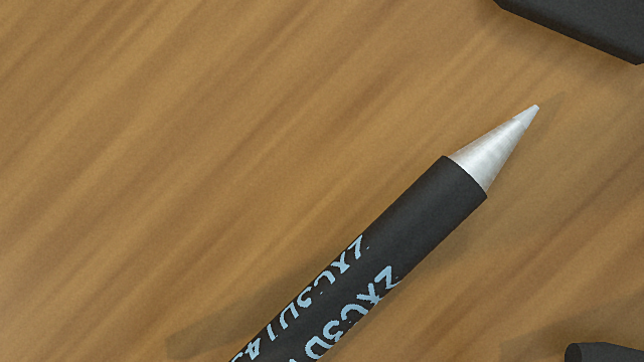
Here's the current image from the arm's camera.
Give me the range from the camera to the marker located at (386,249). Reply in plain English.
Answer: It's roughly 9.3 centimetres from the lens.
Tell me if the plug located at (590,22) is beyond 20 centimetres from the camera. Write 1 for yes and 0 for no.
Answer: 0
What distance separates the plug located at (590,22) from the marker located at (386,249)? Reply in plain English.
Answer: Around 6.5 centimetres, point to point.
Estimate the distance between the camera and the surface at (399,37). Reply in plain English.
Answer: Maybe 10.4 centimetres.
depth of the surface at (519,316)
Reply in plain English.
Answer: It's about 10.6 centimetres away.
If I'm looking through this camera, how far away is the surface at (395,170)? Reply in plain English.
Answer: It's 10.5 centimetres away.
